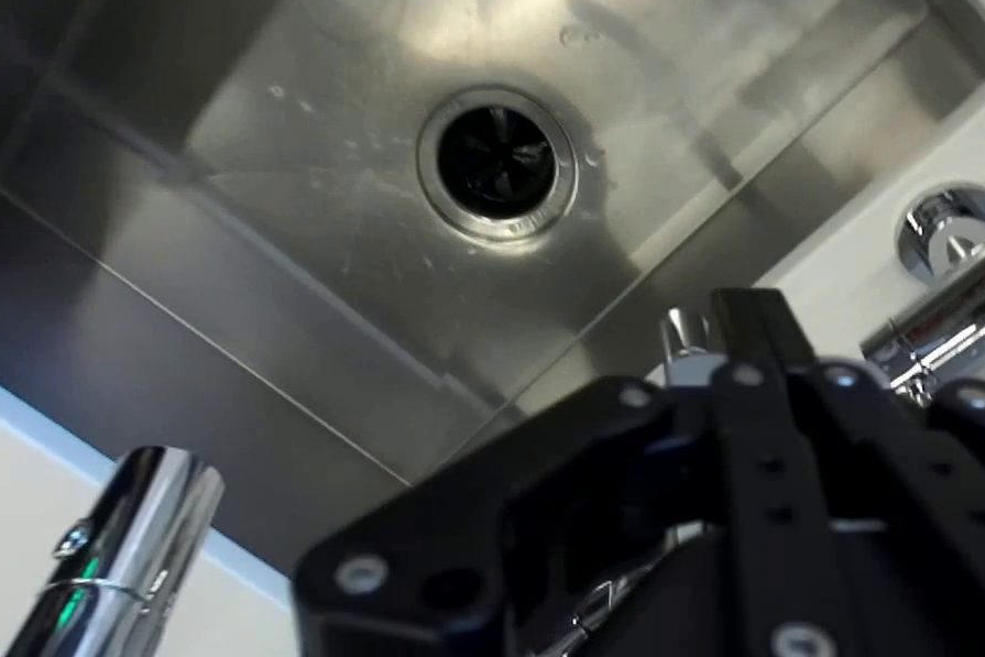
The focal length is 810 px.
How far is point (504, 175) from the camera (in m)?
0.596
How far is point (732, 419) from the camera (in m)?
0.114
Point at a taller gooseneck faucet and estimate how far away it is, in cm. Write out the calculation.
Position in the image: (124, 546)
Endpoints: (63, 537), (178, 592)
Span in the image = sqrt((178 - 63)^2 + (592 - 537)^2) = 127 px
Physical span: about 3.0 cm
Depth = focal length * physical span / span in the image = 810 * 3.0 / 127 = 19.1 cm
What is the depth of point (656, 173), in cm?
58.3
